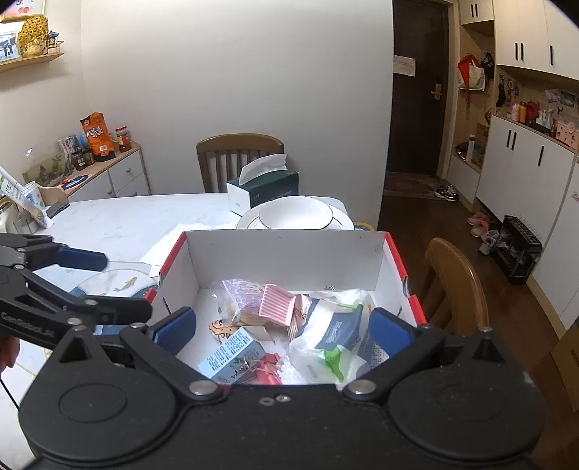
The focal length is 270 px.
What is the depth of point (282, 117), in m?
1.139
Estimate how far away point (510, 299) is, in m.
1.245
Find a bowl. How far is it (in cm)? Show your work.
Location: (290, 211)
Opposite edges: (259, 212), (332, 213)
Size in the image = √((332 − 259)² + (213 − 212)²) = 73 px
Actual size ≈ 11.6 cm
Distance from the camera = focal length × actual size ÷ size in the image = 270 × 11.6 ÷ 73 = 42.9 cm
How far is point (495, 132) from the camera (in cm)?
154.3
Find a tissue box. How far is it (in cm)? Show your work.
Location: (280, 183)
Opposite edges: (228, 199), (298, 184)
Size in the image = √((298 − 228)² + (199 − 184)²) = 72 px
Actual size ≈ 16.3 cm
Distance from the camera = focal length × actual size ÷ size in the image = 270 × 16.3 ÷ 72 = 61.1 cm
